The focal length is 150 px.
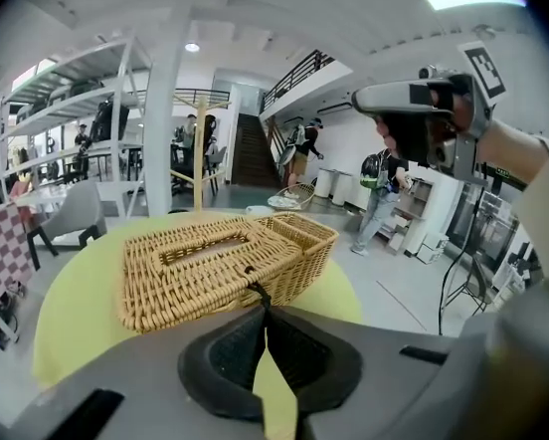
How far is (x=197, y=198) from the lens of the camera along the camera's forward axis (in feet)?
1.263

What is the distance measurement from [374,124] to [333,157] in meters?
1.376

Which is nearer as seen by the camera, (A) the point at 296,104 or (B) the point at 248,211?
(B) the point at 248,211

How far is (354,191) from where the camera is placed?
3386 millimetres

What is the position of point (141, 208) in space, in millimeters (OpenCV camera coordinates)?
(-1715, -181, 1549)

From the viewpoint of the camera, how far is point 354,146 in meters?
3.271

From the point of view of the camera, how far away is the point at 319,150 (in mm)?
4416

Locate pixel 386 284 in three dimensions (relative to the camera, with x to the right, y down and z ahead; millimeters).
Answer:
(1359, 743, 1497)

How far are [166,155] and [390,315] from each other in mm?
2745

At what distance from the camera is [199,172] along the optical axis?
36.4cm

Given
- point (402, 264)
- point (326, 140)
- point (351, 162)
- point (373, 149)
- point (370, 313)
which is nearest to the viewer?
point (370, 313)

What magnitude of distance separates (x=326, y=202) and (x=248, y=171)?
2.137 meters

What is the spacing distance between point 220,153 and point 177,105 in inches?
219.06

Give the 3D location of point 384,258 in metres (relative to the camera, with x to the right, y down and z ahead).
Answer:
(1.751, 0.576, 2.065)

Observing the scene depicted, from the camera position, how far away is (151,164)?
3.933ft

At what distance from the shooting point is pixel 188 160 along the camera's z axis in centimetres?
170.5

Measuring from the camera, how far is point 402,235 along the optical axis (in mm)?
2062

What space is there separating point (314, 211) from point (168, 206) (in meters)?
2.091

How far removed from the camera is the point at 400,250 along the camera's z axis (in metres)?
2.351

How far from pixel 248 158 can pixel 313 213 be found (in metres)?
2.866

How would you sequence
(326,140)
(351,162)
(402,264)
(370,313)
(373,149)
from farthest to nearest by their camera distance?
(326,140) > (351,162) > (373,149) > (402,264) > (370,313)

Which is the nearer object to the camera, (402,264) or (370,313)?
(370,313)

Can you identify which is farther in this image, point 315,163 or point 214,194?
point 315,163
